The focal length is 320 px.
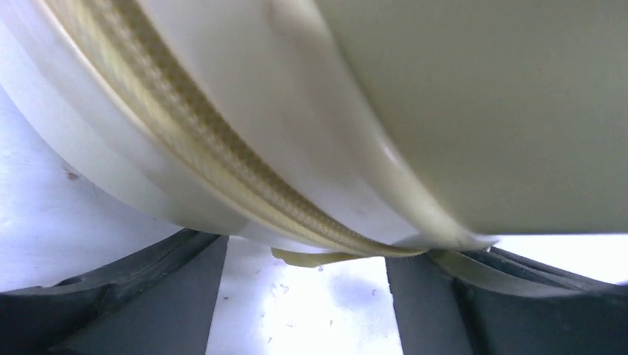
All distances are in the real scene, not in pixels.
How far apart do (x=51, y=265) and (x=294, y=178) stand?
4.70 inches

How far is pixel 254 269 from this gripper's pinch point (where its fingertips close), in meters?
0.065

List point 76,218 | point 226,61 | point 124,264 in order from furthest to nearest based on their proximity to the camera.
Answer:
point 76,218 > point 124,264 > point 226,61

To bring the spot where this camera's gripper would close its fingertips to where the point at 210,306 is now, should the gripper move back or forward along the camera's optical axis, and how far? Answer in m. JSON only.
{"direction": "back", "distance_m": 0.024}

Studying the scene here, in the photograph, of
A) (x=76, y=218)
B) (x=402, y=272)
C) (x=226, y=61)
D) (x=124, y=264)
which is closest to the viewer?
(x=226, y=61)

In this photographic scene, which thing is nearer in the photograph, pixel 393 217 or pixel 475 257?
pixel 393 217

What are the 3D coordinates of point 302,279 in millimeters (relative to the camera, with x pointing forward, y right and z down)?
(224, -7, 68)

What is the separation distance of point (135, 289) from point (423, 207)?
6.7 cm

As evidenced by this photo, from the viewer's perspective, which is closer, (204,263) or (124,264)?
(124,264)

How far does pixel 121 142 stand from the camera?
0.204ft

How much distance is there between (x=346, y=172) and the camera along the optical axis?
2.35 inches

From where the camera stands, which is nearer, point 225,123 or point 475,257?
point 225,123

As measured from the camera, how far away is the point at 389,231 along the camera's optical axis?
0.072 m

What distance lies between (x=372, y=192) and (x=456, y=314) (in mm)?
33

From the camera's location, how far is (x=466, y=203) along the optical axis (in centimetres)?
6.2

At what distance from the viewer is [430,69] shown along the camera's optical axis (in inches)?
1.82

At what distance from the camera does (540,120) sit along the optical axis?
0.153 ft

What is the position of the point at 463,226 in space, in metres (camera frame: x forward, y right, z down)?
(0.068, 0.032, 0.010)

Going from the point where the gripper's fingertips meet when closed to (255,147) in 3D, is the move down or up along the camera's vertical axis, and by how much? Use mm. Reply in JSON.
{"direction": "up", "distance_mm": 23}

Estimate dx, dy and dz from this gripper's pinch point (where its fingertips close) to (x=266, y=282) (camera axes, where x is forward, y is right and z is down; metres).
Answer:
(0.051, -0.023, 0.047)

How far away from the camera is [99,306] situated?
0.205 feet

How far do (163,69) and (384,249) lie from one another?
0.065m

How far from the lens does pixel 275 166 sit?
0.063 m

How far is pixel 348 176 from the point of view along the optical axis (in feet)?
0.197

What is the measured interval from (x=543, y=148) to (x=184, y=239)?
101 millimetres

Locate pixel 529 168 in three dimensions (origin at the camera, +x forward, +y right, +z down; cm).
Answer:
(5.2, 3.6, -0.2)
